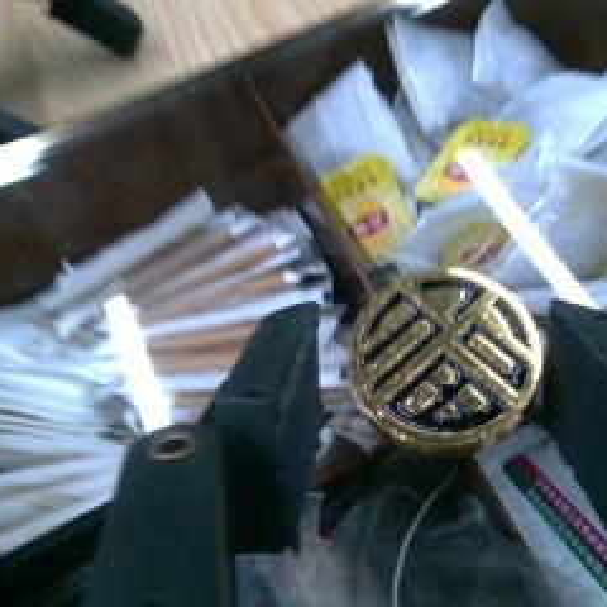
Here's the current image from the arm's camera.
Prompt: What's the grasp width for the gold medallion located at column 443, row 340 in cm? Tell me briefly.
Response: It's about 2.8 centimeters across.

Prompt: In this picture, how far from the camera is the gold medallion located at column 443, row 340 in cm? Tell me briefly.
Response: Maybe 8.2 centimeters.

